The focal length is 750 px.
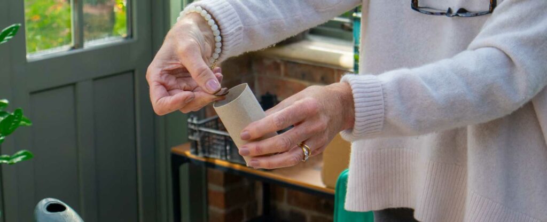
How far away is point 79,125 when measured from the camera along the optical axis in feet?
8.30

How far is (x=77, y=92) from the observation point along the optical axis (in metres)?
2.50

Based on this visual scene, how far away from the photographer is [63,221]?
1.06 m

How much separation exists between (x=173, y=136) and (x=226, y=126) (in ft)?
5.85

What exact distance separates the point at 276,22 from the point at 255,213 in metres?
1.88

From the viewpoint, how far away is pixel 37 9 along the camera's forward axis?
234 cm

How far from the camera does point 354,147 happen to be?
57.2 inches

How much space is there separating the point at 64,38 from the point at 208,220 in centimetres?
95

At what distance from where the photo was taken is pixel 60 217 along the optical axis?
107 centimetres

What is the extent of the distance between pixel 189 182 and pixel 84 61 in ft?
2.21

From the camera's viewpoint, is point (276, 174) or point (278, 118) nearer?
point (278, 118)

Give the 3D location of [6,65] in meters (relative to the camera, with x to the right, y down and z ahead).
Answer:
(-0.80, -0.13, 2.24)

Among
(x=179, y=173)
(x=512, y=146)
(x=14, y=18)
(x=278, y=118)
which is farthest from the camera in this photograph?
(x=179, y=173)

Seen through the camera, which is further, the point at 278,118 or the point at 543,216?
the point at 543,216

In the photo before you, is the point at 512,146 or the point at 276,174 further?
the point at 276,174

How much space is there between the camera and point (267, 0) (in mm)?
1287

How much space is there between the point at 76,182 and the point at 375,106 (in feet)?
5.65

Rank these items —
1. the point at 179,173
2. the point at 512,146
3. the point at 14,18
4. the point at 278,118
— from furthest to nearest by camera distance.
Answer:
the point at 179,173
the point at 14,18
the point at 512,146
the point at 278,118

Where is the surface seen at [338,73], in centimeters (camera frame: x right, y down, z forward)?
(23, -13, 269)

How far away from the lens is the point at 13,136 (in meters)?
2.31

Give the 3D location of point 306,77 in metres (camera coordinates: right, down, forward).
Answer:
(0.12, -0.13, 2.79)

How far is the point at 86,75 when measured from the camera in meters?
2.50

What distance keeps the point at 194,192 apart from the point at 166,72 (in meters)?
1.77
